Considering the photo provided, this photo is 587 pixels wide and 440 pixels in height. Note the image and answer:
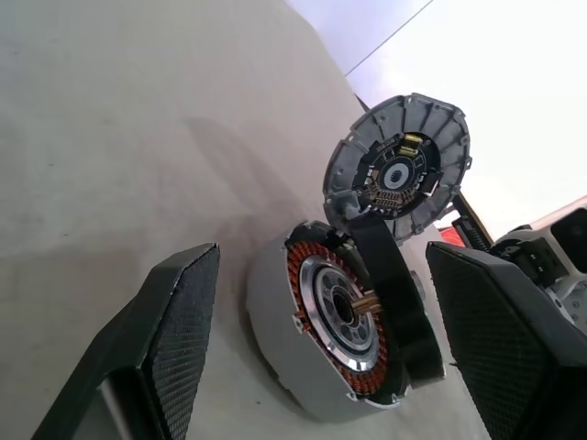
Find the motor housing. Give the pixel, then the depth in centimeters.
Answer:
(344,335), 14.0 centimeters

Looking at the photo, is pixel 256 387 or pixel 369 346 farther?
pixel 369 346

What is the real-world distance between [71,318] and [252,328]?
66 millimetres

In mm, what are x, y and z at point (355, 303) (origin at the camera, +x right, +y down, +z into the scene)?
(26, 35, 158)

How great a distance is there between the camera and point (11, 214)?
0.091 metres

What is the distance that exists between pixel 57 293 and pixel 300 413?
0.094 metres

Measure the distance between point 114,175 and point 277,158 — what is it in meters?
0.117

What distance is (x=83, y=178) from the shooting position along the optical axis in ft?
0.365

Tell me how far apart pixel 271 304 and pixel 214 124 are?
10.4 centimetres

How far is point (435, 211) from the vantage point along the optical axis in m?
0.194

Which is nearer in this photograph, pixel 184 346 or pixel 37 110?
pixel 184 346

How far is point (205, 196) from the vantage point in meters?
0.152

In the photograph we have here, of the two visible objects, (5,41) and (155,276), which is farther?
(5,41)

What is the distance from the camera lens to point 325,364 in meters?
0.120

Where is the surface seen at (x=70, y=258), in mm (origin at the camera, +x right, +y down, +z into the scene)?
(-60, 9, 95)

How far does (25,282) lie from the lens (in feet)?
0.280

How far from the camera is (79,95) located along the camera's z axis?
126 millimetres

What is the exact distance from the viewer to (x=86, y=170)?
0.114m
